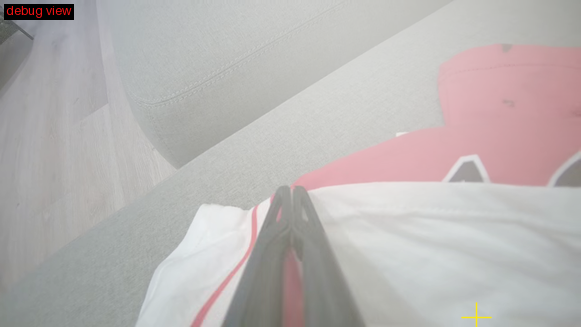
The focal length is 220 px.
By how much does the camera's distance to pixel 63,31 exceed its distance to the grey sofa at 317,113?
93.3 cm
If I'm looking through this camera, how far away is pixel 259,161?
16.2 cm
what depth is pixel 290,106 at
18.3 cm
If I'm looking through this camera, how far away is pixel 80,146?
71.6 cm
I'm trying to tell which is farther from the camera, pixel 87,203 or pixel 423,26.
pixel 87,203
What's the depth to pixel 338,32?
29.0 cm
